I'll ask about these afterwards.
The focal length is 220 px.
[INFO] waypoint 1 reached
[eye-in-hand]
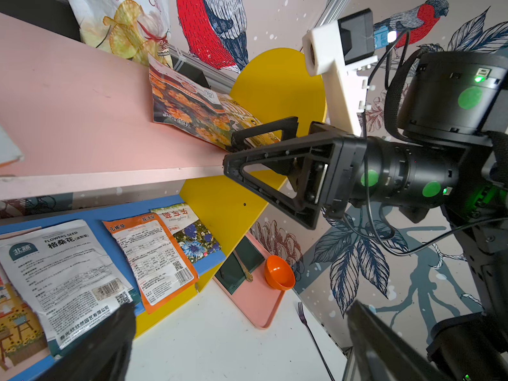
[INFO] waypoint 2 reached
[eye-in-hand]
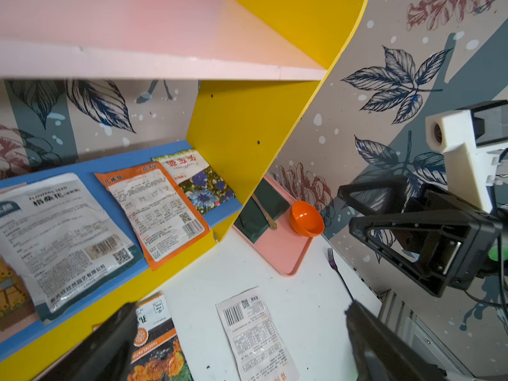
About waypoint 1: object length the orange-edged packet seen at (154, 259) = 6.6 inches
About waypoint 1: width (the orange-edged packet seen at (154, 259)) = 3.7 inches
